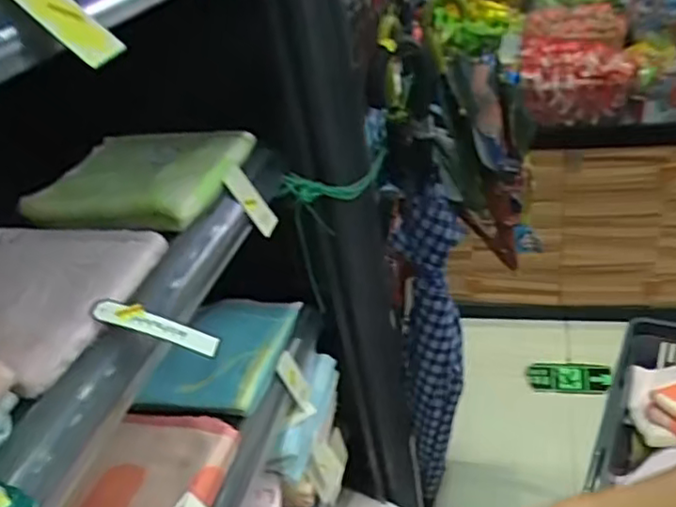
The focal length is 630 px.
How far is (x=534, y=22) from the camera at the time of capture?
1887 millimetres

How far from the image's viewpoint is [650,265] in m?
2.239

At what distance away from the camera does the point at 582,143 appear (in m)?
1.955

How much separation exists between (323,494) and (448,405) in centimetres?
35.0

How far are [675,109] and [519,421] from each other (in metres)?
1.080

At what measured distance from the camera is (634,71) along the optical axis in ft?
6.137

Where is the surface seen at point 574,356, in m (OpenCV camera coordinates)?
(0.880, 0.380, 2.257)

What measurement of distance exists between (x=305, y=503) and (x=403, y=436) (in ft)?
1.142

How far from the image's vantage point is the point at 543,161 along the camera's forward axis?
6.667ft

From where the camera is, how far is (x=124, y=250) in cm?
55.8

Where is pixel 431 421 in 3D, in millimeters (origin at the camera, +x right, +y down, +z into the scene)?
(180, 324, 1191)

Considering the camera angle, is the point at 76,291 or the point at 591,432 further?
the point at 591,432

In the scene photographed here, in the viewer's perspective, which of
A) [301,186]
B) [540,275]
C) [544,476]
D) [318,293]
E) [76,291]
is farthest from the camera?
[540,275]

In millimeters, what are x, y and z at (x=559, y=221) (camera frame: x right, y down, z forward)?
(785, -113, 2178)

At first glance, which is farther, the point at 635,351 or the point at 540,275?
the point at 540,275

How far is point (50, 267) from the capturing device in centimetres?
56.2

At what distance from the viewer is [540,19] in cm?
188.6

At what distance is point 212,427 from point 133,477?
0.093m

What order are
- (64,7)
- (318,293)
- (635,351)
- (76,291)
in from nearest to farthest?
(64,7), (76,291), (318,293), (635,351)

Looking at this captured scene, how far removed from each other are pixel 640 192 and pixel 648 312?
59.7 centimetres

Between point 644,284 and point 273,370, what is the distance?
193.3 centimetres

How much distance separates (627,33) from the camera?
1.939 m
